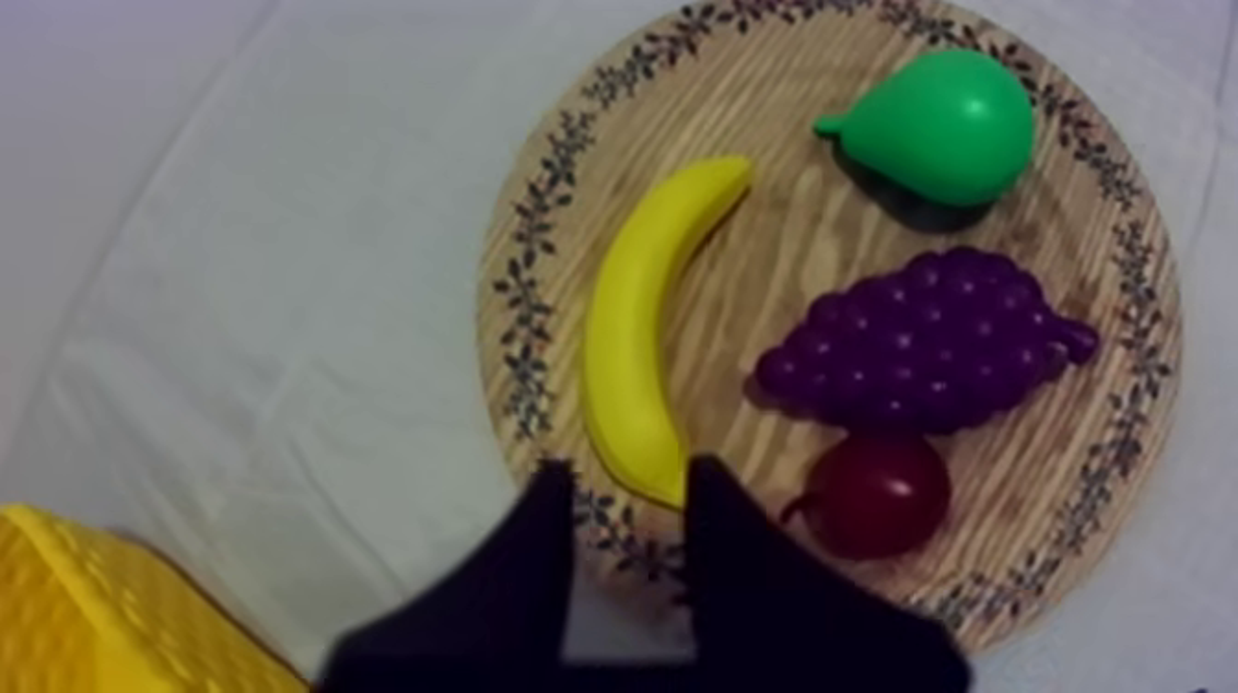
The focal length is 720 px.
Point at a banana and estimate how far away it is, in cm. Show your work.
Pixel: (634, 430)
Edges: (619, 484), (685, 166)
Size in pixels = √((685 − 619)² + (484 − 166)²) = 325 px
Actual size ≈ 13.4 cm
Distance from the camera = focal length × actual size / size in pixels = 720 × 13.4 / 325 = 29.7 cm
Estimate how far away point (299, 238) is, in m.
0.37
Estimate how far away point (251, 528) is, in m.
0.34
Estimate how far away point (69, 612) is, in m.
0.31
